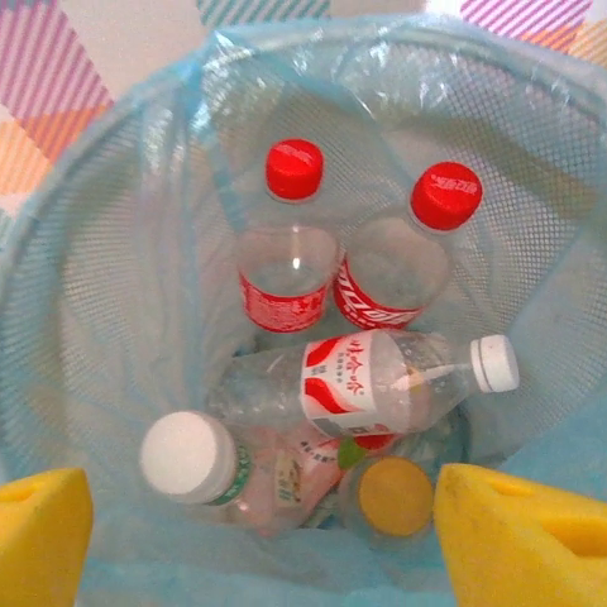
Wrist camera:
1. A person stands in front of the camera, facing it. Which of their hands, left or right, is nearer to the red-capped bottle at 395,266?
left
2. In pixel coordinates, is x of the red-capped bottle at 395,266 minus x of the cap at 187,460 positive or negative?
positive
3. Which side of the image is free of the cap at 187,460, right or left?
right
